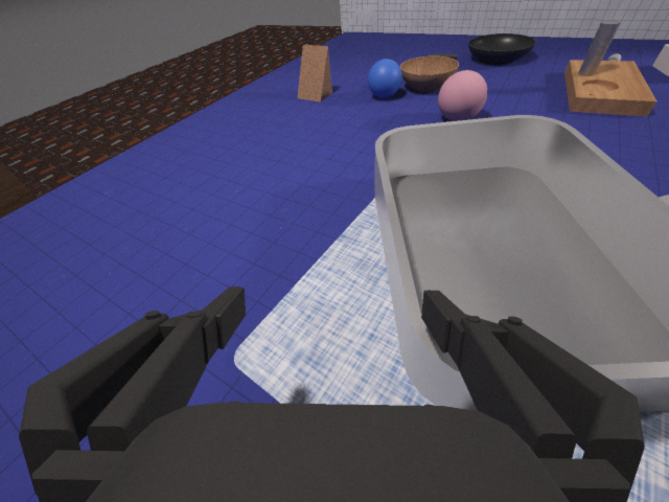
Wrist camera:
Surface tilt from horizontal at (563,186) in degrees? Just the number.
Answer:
90
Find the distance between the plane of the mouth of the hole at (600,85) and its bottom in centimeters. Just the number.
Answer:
0.5
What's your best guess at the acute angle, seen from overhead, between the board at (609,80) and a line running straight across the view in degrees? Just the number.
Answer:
66
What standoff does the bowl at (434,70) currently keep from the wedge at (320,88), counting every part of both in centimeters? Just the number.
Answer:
11.5
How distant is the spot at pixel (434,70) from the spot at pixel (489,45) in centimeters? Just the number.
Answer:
17.5
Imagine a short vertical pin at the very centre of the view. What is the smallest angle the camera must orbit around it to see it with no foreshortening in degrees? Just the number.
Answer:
47
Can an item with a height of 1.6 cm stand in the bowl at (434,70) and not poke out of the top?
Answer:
yep
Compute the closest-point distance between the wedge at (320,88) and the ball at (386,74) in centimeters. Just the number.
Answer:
6.8
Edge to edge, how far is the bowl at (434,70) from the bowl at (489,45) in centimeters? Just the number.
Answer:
8.1
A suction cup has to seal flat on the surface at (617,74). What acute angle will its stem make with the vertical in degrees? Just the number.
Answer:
0
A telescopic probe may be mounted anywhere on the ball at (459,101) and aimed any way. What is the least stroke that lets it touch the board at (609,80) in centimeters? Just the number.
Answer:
11.6
